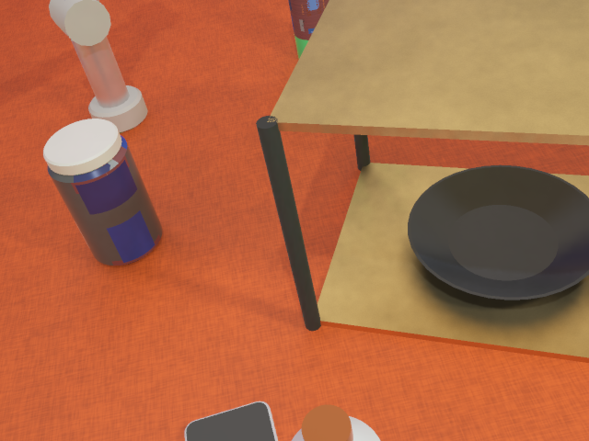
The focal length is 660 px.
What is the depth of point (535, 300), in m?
0.594
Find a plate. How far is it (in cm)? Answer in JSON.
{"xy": [502, 231], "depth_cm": 65.4}
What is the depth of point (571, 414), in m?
0.520
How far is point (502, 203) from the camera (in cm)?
68.2
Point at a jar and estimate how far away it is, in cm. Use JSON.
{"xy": [103, 191], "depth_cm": 64.7}
